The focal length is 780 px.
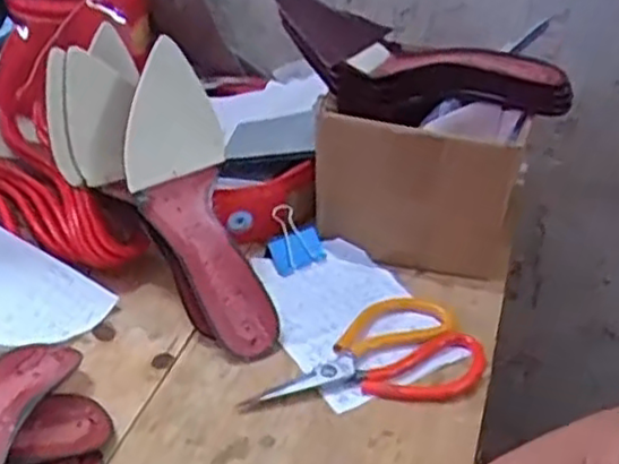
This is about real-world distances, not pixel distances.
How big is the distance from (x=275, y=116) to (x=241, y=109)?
0.208 feet

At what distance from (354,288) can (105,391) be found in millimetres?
237

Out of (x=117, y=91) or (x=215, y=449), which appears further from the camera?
(x=117, y=91)

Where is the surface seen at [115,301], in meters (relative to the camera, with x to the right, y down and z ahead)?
(-0.167, 0.060, 0.669)

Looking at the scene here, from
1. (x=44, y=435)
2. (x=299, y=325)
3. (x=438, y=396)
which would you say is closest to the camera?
(x=44, y=435)

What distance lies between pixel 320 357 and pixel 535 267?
44.7 centimetres

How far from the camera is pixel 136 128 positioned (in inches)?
25.89

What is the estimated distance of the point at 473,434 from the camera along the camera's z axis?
0.561 metres

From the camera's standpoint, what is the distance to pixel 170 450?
0.542 metres

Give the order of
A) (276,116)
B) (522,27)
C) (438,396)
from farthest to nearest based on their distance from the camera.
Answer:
(522,27) → (276,116) → (438,396)

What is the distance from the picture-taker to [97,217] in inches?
27.20

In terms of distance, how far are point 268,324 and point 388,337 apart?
98 mm

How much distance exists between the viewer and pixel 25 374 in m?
0.551

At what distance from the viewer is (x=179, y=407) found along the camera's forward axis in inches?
22.62

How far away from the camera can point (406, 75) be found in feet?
2.354

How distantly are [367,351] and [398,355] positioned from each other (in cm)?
2.5

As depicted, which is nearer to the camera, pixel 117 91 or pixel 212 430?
pixel 212 430

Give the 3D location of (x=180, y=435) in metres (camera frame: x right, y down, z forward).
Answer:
(-0.092, 0.145, 0.553)

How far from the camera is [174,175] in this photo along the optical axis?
0.675 metres

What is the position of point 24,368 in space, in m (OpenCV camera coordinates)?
(-0.206, 0.098, 0.559)

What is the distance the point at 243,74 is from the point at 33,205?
325mm

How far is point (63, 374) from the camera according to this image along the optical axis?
0.565 metres

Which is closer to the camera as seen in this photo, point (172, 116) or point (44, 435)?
point (44, 435)
